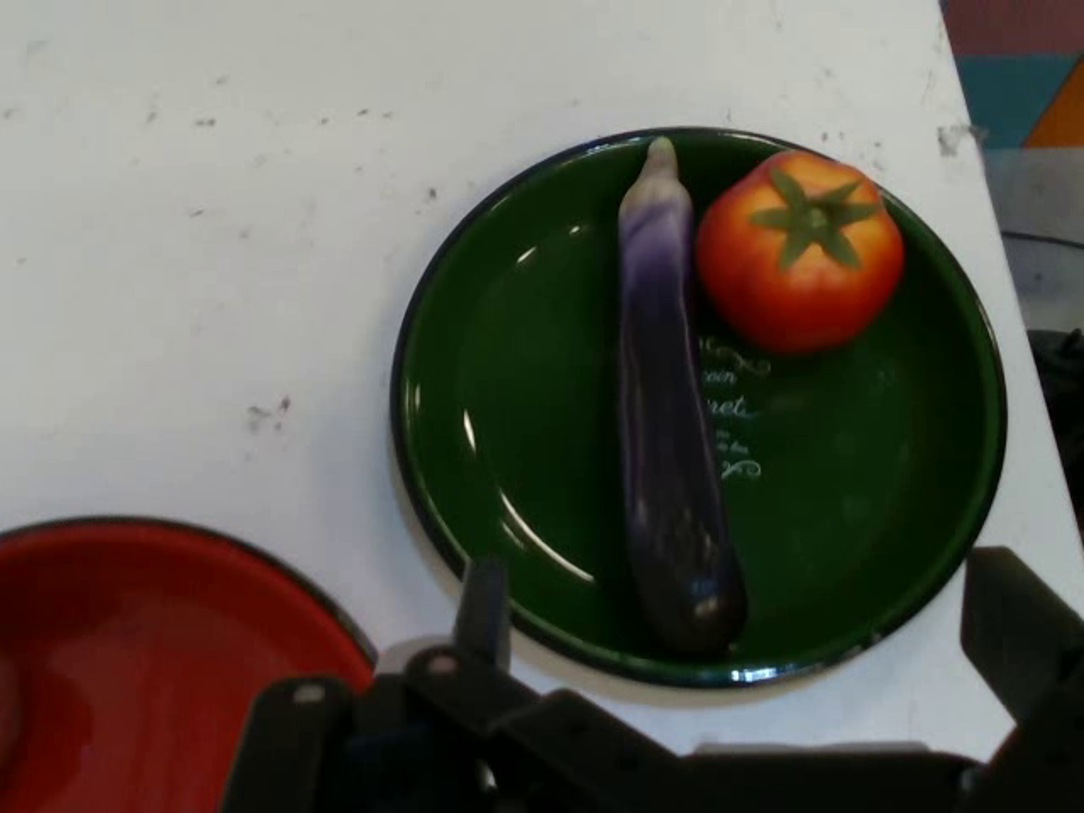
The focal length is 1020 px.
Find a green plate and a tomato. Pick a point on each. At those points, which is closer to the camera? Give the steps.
Green plate: at (508, 371), depth ≈ 41.6 cm
Tomato: at (798, 253), depth ≈ 36.7 cm
Depths: 36.7 < 41.6
Answer: tomato
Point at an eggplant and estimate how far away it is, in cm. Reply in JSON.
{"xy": [669, 424], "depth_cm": 36.8}
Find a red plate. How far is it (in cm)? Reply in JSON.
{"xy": [153, 663], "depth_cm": 37.3}
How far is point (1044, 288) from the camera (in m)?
1.091
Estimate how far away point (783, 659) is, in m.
0.342
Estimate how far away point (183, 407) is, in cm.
41.9
